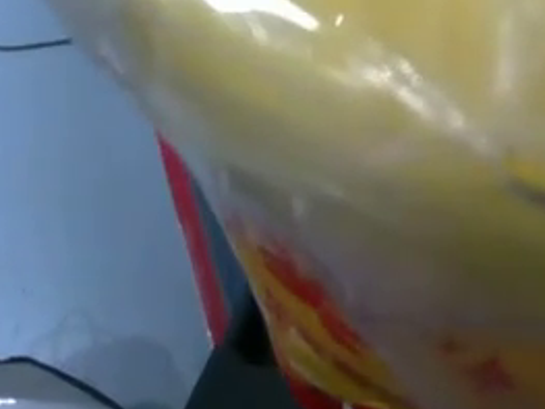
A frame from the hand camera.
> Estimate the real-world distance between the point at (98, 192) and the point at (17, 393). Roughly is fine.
It's about 41 centimetres.
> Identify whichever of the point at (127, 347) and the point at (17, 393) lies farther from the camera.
Looks like the point at (127, 347).
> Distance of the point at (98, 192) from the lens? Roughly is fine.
It's 119 centimetres away.
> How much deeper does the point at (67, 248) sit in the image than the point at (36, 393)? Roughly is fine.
Roughly 28 centimetres.
